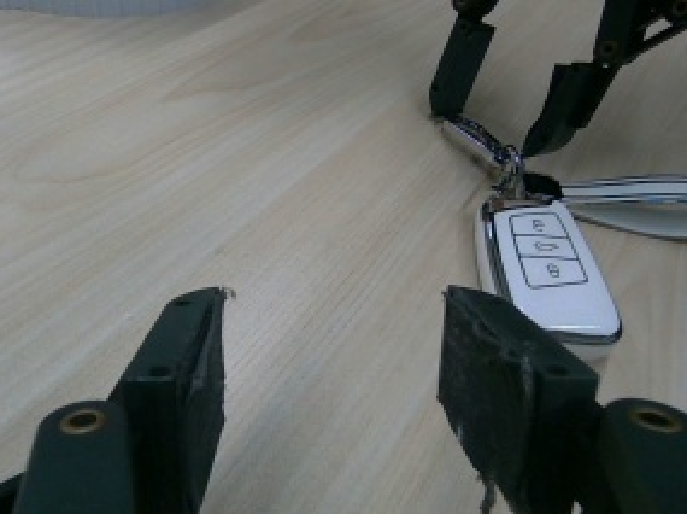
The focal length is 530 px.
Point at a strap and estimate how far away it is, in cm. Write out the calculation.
Location: (659, 206)
Endpoints: (652, 177), (652, 235)
Apparent span = 235 − 177 = 58 px
Actual span ≈ 2.4 cm
Depth = focal length × actual span ÷ apparent span = 530 × 2.4 ÷ 58 = 21.9 cm
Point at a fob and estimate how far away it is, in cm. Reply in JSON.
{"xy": [533, 259], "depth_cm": 17.4}
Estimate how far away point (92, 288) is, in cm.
15.6
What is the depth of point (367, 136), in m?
0.228
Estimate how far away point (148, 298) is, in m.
0.158
